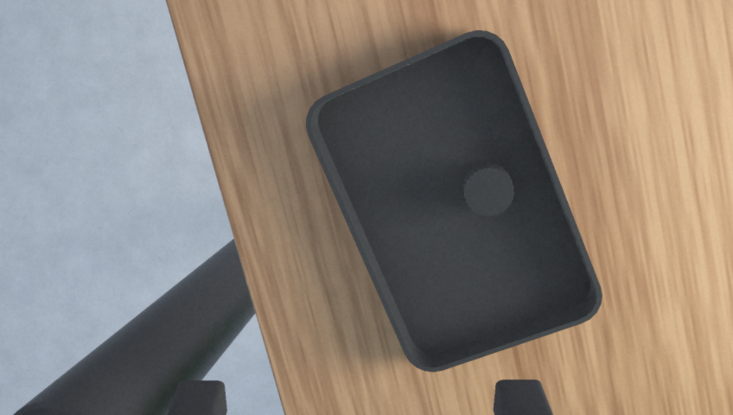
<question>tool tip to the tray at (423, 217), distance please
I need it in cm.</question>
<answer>28.0 cm</answer>
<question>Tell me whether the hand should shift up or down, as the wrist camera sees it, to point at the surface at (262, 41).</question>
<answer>Up</answer>
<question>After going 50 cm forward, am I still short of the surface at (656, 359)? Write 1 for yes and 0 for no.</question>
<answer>0</answer>
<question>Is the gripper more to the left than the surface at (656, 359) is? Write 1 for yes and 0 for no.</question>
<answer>1</answer>
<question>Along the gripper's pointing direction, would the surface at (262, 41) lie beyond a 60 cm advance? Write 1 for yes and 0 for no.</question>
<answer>0</answer>
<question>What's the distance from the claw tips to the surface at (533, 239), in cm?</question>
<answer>28.9 cm</answer>
